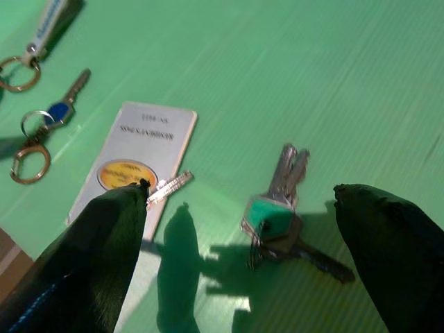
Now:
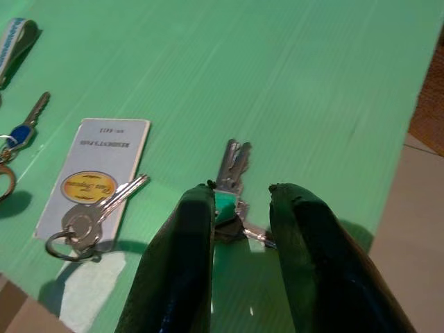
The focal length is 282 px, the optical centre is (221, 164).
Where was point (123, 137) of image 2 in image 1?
[167, 127]
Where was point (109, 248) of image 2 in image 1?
[145, 248]
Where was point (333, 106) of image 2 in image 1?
[409, 119]
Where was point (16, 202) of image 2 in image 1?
[49, 185]
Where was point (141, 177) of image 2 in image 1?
[184, 175]
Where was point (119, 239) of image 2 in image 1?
[156, 240]
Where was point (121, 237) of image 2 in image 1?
[157, 238]
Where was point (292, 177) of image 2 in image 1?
hidden
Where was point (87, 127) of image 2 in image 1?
[128, 111]
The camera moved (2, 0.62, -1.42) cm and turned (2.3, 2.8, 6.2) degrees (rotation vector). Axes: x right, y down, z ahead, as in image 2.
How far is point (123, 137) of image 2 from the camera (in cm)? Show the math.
Same point in image 1: (167, 127)
Lens distortion: small
Without the rotation = (167, 127) rotated by (-2.3, -2.8, -6.2) degrees = (150, 145)
Parallax in x = 150 − 123 = 27 px
Pixels from centre = 150 − 221 = -71 px
Depth = (focal length × move right − pixels from centre × move ahead) / parallax = (282 × 2 − (-71) × (-1.42)) / 27 = (564 − 100.82) / 27 = 463.18 / 27 = 17.2 cm
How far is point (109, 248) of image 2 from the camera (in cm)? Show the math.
Same point in image 1: (145, 248)
Lens distortion: small
Without the rotation = (145, 248) rotated by (-2.3, -2.8, -6.2) degrees = (139, 270)
Parallax in x = 139 − 109 = 30 px
Pixels from centre = 139 − 221 = -82 px
Depth = (focal length × move right − pixels from centre × move ahead) / parallax = (282 × 2 − (-82) × (-1.42)) / 30 = (564 − 116.44) / 30 = 447.56 / 30 = 14.9 cm
